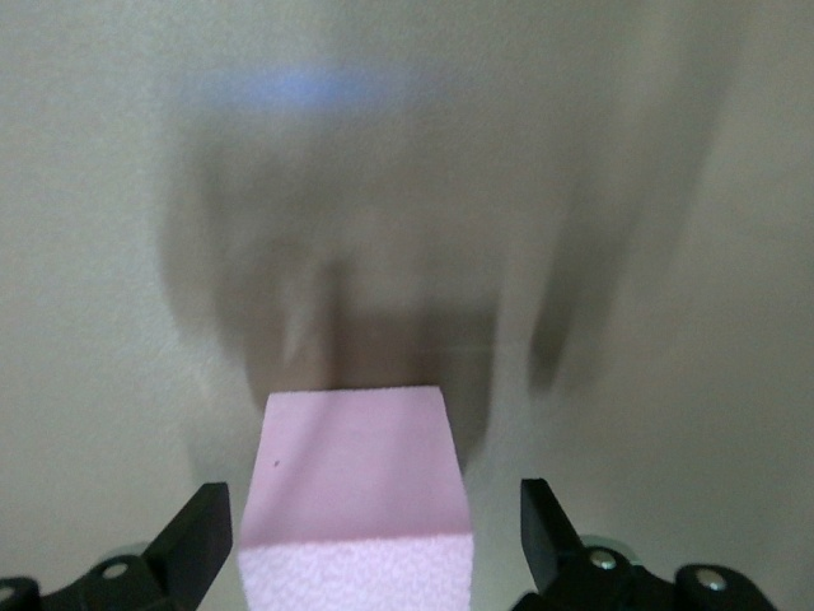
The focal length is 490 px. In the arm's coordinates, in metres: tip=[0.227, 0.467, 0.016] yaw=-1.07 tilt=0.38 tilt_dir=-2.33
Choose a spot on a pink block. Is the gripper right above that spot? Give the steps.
Pink block: pixel (356, 490)
Where the gripper would land: (373, 448)
Error right in the picture ≈ -0.007 m
Error up in the picture ≈ 0.028 m (measured in the arm's xy plane; from this camera angle, the point appears below the landing spot)
Picture right, in the arm's axes = (cos(yaw), sin(yaw)) = (cos(-1.07), sin(-1.07)) = (0.480, -0.877)
Picture up, in the arm's axes = (-sin(yaw), cos(yaw)) = (0.877, 0.480)
Move = error right × picture right + error up × picture up = -0.007 × (0.480, -0.877) + 0.028 × (0.877, 0.480) = (0.021, 0.020) m
Goal = tip + move = (0.227, 0.467) + (0.021, 0.020) = (0.248, 0.487) m
Distance to move = √(0.021² + 0.020²) = 0.029 m
Lined up (within 0.02 m)? 0.029 ≥ 0.02, so no
